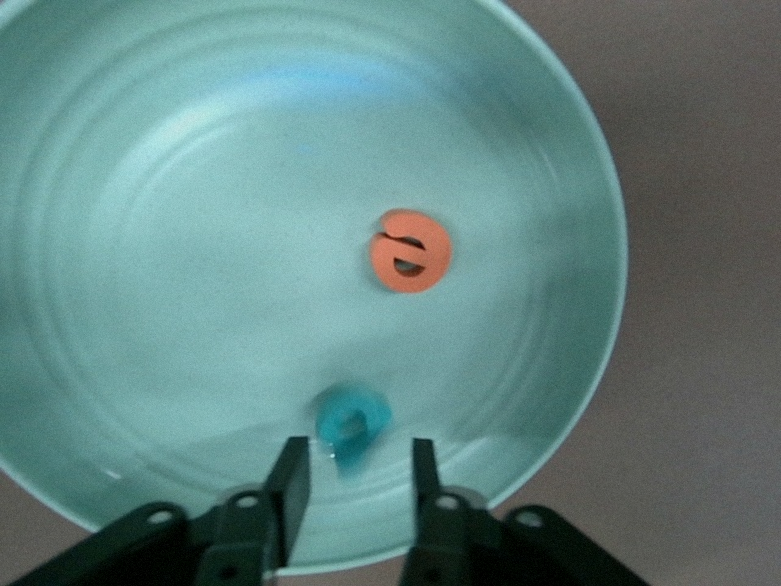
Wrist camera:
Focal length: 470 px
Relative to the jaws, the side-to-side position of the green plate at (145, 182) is 6.1 cm to the left.
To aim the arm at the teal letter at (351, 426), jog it 0.5 cm to the left and 1.1 cm up.
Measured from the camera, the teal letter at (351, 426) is 17.0 cm away.
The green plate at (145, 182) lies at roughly 13.6 cm from the camera.
